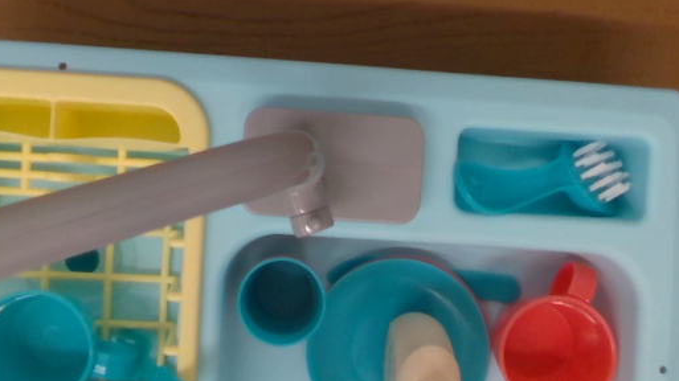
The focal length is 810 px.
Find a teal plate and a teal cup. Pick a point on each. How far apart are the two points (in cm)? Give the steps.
Teal plate: at (351, 375), depth: about 59.1 cm
Teal cup: at (282, 299), depth: about 58.7 cm
Gap across the image: about 7.5 cm
Depth gap = 59.1 - 58.7 = 0.4 cm
Straight-line distance = sqrt(gap across the image^2 + depth gap^2) = sqrt(7.5^2 + 0.4^2) = 7.5 cm
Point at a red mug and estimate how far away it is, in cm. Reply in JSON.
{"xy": [556, 352], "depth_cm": 60.0}
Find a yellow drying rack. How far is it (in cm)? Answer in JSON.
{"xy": [192, 255], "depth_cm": 52.5}
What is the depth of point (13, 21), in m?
0.658
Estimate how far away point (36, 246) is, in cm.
29.9
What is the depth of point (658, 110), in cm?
54.5
